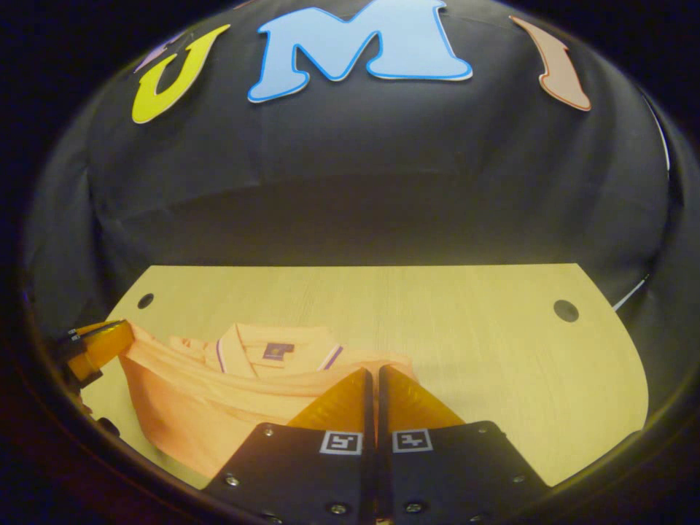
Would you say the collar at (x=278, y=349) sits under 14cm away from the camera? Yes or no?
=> No
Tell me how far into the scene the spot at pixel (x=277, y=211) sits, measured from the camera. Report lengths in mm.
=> About 372mm
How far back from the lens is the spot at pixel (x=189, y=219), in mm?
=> About 402mm
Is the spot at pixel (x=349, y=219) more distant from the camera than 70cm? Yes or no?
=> No
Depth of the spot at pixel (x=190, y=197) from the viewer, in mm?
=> About 373mm
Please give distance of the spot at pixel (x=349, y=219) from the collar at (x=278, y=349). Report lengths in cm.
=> About 24.1cm
